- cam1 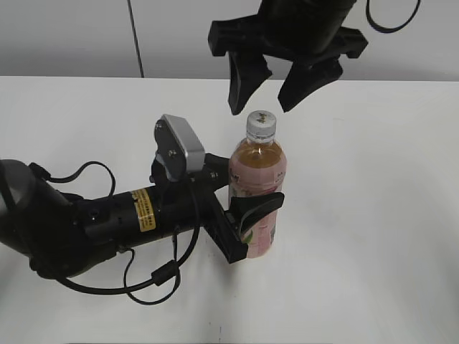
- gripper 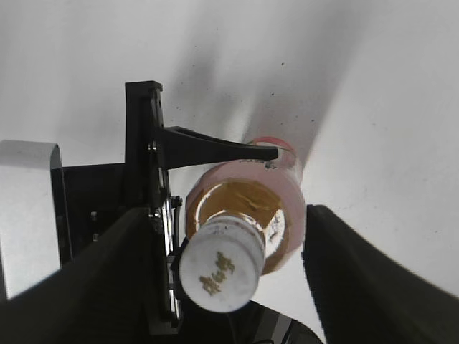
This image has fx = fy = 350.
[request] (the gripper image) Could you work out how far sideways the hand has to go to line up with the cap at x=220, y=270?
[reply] Left by 0.003m.
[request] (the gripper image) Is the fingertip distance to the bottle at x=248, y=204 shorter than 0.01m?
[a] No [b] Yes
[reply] [a]
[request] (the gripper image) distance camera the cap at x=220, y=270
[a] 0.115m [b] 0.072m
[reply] [a]
